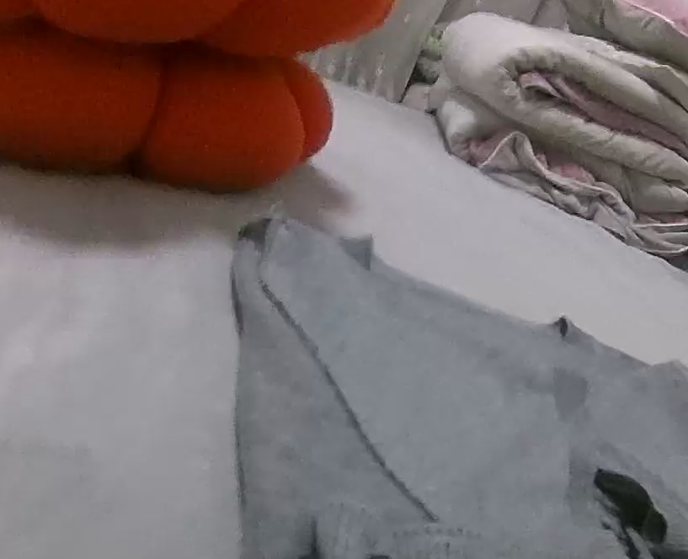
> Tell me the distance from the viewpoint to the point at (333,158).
0.616 m.
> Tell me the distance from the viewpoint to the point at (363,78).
2.179 m.
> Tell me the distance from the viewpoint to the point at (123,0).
0.278 m.
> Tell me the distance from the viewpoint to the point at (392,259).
0.411 m.
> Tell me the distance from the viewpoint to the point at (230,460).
0.186 m.
